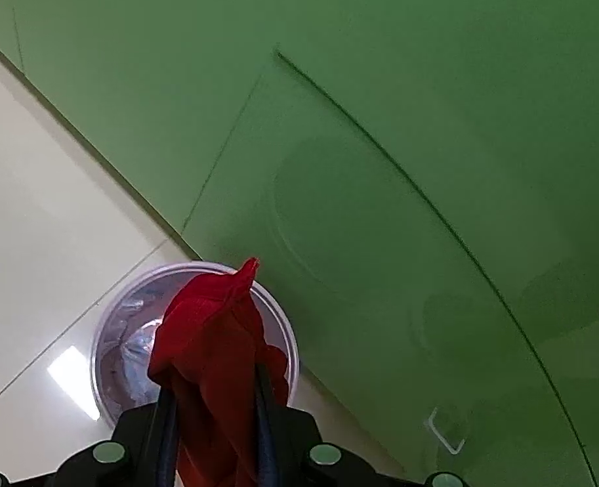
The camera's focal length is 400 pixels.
Query: Check: the round pink waste bin at (108,326) nearer than 21 inches to camera?
[A] No
[B] Yes
Result: B
Query: Distance of the red cloth pouch at (216,365) from the lens?
[A] 5.6 inches
[B] 3.4 inches
[C] 2.1 inches
Result: B
Query: Can you tell how far the spot at pixel (393,293) is from the camera?
[A] 48.2 inches
[B] 25.0 inches
[C] 13.0 inches
Result: C
Query: Quick one: depth of the spot at pixel (378,161)?
[A] 27.4 inches
[B] 45.5 inches
[C] 16.6 inches
[D] 10.0 inches
Result: D
Query: Along the camera's depth axis, how much farther is the spot at pixel (123,123) than the spot at pixel (147,41)?
[A] 24.3 inches
[B] 11.1 inches
[C] 5.0 inches
Result: C
Query: Who is nearer to the camera, the spot at pixel (405,186) or the spot at pixel (17,159)?
[A] the spot at pixel (17,159)
[B] the spot at pixel (405,186)
Result: B
Query: What is the direct line distance between the spot at pixel (17,159) and the red cloth pouch at (216,365)?
[A] 45.8 inches
[B] 150.3 inches
[C] 82.9 inches
[D] 25.3 inches
Result: D
Query: Could you estimate how far the spot at pixel (47,27) is from the camera?
[A] 7.8 inches
[B] 14.6 inches
Result: B
